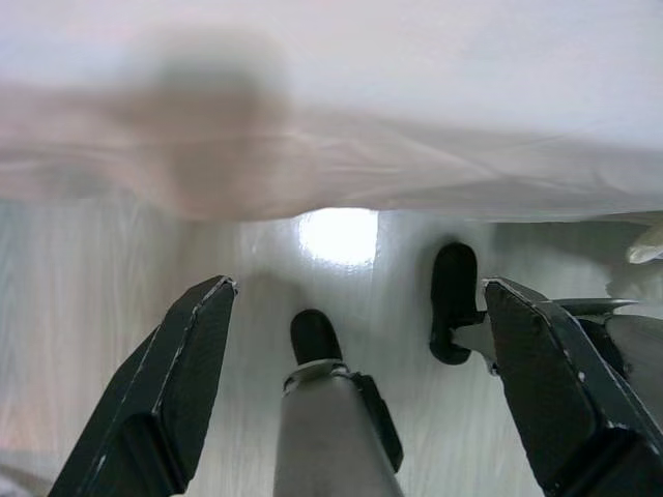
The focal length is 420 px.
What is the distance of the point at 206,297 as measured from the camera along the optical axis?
0.092 meters

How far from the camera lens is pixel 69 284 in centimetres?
63.0

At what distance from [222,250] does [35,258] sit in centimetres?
27.6

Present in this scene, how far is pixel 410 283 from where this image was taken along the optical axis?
679 mm

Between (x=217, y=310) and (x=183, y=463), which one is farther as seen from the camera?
(x=217, y=310)

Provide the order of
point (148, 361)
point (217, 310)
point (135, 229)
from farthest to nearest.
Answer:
point (135, 229), point (217, 310), point (148, 361)

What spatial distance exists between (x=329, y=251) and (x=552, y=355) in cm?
57.5

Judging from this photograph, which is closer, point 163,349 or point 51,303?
point 163,349

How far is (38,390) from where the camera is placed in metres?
0.642

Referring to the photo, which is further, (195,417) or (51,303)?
(51,303)

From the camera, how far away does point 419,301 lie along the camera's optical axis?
682mm

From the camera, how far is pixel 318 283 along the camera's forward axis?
0.655 m

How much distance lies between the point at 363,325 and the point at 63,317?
460 millimetres

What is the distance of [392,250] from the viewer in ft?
2.176

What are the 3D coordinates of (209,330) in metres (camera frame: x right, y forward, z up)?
(-0.027, 0.091, -0.018)

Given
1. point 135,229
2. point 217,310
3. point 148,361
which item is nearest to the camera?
point 148,361

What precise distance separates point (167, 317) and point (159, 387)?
0.018 meters

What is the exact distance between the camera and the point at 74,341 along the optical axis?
639 mm

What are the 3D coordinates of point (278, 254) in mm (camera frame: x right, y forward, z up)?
(-87, 640, -9)

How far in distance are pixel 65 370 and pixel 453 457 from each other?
25.29 inches

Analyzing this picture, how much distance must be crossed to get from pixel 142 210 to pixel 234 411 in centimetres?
34.9

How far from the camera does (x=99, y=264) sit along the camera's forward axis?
0.630 metres

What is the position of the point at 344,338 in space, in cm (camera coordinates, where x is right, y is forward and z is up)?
(1.4, 66.7, -14.2)
